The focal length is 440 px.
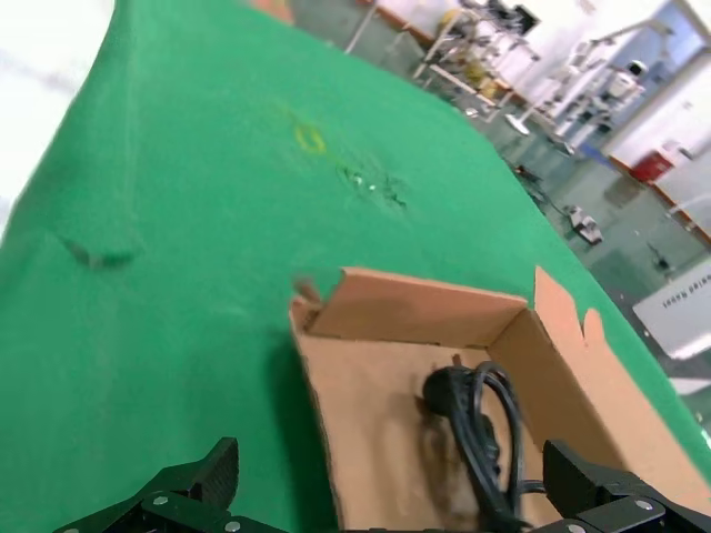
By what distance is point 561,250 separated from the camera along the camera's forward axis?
0.632 meters

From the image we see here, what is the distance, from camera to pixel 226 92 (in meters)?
0.408

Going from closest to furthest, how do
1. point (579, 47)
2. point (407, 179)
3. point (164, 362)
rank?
point (164, 362) < point (407, 179) < point (579, 47)

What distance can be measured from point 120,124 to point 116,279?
108mm

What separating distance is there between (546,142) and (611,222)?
141.5cm

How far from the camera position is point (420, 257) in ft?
1.328

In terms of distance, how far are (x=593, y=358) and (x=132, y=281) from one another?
1.442ft

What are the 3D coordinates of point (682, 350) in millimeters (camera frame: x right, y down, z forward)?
(1519, 380, 2013)

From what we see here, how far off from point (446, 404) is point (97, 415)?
176mm

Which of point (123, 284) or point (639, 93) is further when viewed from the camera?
point (639, 93)

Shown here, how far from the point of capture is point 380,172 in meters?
0.475

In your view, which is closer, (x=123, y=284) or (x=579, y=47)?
(x=123, y=284)

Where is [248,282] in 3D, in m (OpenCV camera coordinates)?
(-0.068, 0.008, 0.271)

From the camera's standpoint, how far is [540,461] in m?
0.307

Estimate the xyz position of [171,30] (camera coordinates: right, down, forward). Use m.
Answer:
(-0.185, -0.237, 0.428)

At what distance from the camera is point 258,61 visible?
0.491 m

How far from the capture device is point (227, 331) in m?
0.239

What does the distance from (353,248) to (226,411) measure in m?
0.181

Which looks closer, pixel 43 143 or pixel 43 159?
pixel 43 159

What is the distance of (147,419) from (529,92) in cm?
602.2

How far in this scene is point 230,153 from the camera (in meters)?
0.349

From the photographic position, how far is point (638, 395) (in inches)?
17.80

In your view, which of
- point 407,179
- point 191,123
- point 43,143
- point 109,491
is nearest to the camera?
point 109,491
